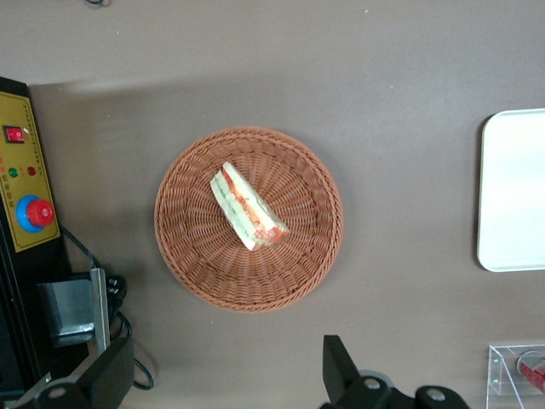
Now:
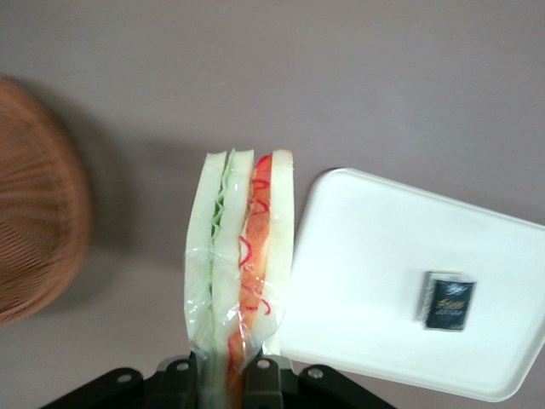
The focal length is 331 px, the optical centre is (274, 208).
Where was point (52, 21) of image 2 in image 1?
[275, 86]
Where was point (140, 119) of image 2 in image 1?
[345, 129]
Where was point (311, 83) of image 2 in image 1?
[456, 62]
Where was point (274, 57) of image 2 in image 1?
[425, 54]
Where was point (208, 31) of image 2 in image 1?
[376, 54]
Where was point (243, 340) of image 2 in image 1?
moved
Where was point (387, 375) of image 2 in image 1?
out of view
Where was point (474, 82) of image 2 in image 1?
out of view
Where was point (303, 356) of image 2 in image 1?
[509, 269]
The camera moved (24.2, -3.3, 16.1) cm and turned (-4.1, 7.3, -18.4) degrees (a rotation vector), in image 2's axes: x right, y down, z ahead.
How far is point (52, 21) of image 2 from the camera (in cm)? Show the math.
Same point in image 1: (275, 86)
Lens distortion: small
Corrected for the turn = (275, 86) rotated by (4.1, -7.3, 18.4) degrees = (276, 59)
Disparity in x = 276 − 52 = 224 px
Pixels from centre = 276 − 274 = 2 px
Depth = (focal length × move right − pixels from centre × move ahead) ÷ disparity = (331 × 24.2 − 2 × 16.1) ÷ 224 = (8010.2 − 32.2) ÷ 224 = 7978 ÷ 224 = 35.6 cm
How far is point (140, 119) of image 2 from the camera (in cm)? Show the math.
Same point in image 1: (345, 129)
Lens distortion: small
Corrected for the turn = (345, 129) rotated by (4.1, -7.3, 18.4) degrees = (328, 126)
Disparity in x = 328 − 140 = 188 px
Pixels from centre = 328 − 274 = 54 px
Depth = (focal length × move right − pixels from centre × move ahead) ÷ disparity = (331 × 24.2 − 54 × 16.1) ÷ 188 = (8010.2 − 869.4) ÷ 188 = 7140.8 ÷ 188 = 38.0 cm
